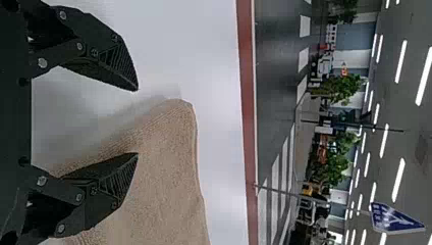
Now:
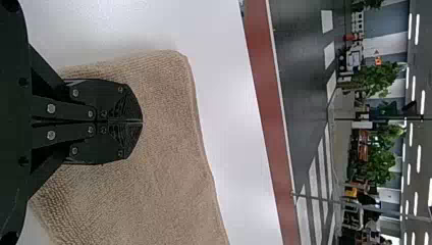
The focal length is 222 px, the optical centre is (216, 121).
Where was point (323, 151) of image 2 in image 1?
[287, 151]
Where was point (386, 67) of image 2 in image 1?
[350, 79]
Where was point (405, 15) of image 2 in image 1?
[371, 35]
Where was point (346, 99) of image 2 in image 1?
[313, 104]
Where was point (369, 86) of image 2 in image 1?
[334, 94]
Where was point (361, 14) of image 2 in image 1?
[335, 27]
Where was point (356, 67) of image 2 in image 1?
[325, 75]
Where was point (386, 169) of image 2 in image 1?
[339, 172]
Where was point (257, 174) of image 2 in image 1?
[231, 126]
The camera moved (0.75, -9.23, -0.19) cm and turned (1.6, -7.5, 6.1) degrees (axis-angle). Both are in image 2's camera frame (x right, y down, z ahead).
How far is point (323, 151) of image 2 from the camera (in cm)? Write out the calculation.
Same point in image 1: (287, 151)
Lens distortion: small
With the camera's turn undone = (287, 151) rotated by (-1.6, 7.5, -6.1) degrees = (324, 149)
Parallax in y = 149 − 151 = -2 px, too small to triangulate
Depth by eye ≈ 539.3 cm
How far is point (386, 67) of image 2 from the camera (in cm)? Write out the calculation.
Same point in image 1: (350, 79)
Lens distortion: small
With the camera's turn undone = (350, 79) rotated by (-1.6, 7.5, -6.1) degrees = (387, 65)
Parallax in y = 65 − 67 = -2 px, too small to triangulate
Depth by eye ≈ 783.3 cm
